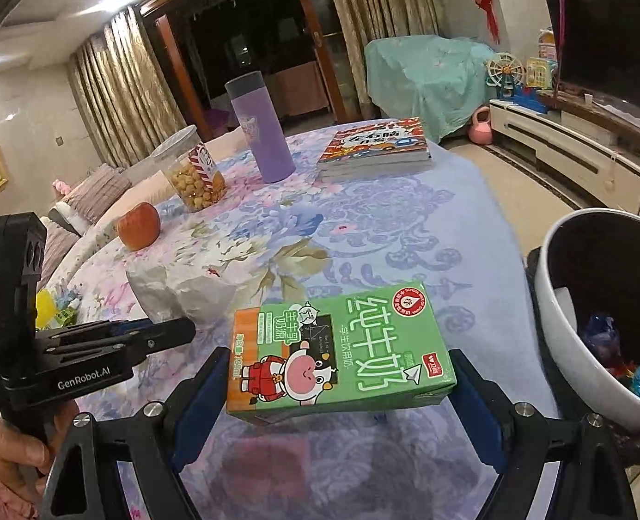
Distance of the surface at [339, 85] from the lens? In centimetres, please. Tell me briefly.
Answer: The distance between the lens and the surface at [339, 85] is 235.4 centimetres.
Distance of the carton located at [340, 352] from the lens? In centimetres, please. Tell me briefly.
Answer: The distance between the lens and the carton located at [340, 352] is 9.9 centimetres.
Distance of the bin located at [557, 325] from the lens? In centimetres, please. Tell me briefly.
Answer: The distance between the lens and the bin located at [557, 325] is 11.5 centimetres.
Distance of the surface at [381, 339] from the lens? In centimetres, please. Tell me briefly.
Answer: The distance between the lens and the surface at [381, 339] is 10.0 centimetres.
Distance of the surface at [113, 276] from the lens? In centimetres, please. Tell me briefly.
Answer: The distance between the lens and the surface at [113, 276] is 40.4 centimetres.
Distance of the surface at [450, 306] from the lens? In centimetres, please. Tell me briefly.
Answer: The distance between the lens and the surface at [450, 306] is 17.1 centimetres.
